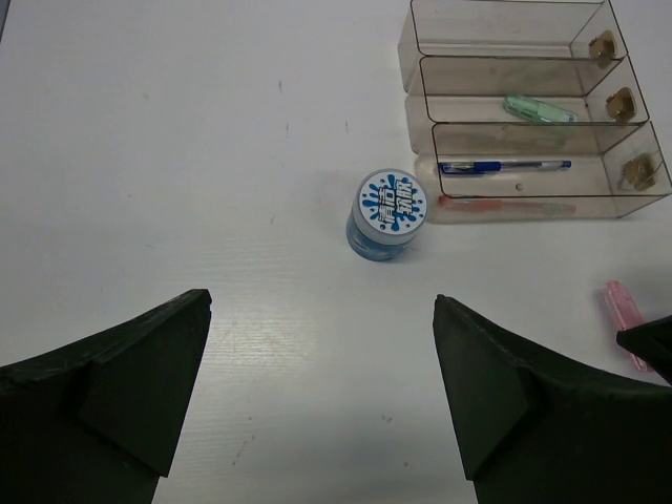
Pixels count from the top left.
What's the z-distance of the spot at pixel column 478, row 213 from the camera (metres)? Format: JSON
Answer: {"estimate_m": 0.410}
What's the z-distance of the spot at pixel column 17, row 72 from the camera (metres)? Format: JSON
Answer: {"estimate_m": 0.426}
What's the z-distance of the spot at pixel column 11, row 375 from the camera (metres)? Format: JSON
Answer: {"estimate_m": 0.071}
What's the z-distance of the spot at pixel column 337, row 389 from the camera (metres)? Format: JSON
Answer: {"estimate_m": 0.364}
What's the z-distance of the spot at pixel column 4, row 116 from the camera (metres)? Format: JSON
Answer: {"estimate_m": 0.410}
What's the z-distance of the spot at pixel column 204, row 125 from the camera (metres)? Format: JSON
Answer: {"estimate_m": 0.427}
